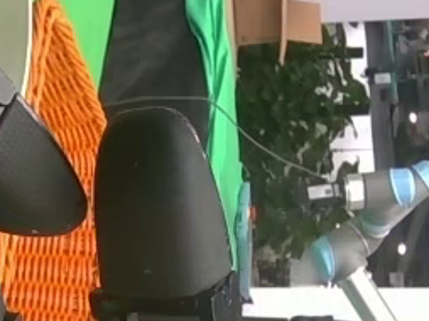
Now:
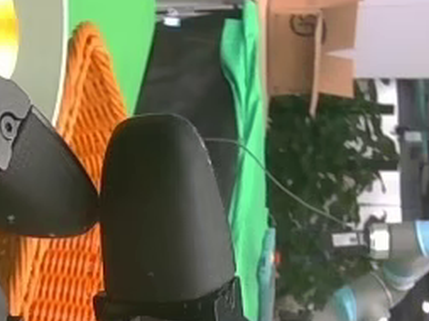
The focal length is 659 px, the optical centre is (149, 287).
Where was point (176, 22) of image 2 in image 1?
out of view
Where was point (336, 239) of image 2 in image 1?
[312, 191]
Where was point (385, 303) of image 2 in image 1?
[362, 252]
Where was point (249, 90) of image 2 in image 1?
[217, 44]
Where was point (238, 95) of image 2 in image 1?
[207, 50]
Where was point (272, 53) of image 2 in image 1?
[238, 1]
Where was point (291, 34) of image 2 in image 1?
out of view
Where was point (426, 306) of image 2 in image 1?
[401, 248]
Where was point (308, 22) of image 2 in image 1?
out of view
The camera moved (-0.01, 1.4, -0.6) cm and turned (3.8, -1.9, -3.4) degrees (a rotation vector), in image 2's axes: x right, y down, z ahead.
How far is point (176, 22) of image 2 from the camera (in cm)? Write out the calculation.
Same point in image 1: out of view, so can't triangulate
Depth ≈ 133.5 cm
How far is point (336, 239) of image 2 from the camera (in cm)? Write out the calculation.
Same point in image 1: (312, 191)
Lens distortion: small
Corrected for the turn = (312, 191) rotated by (-3.8, 1.9, 3.4) degrees = (338, 245)
Disparity in y = 245 - 239 = 6 px, too small to triangulate
Depth ≈ 131.7 cm
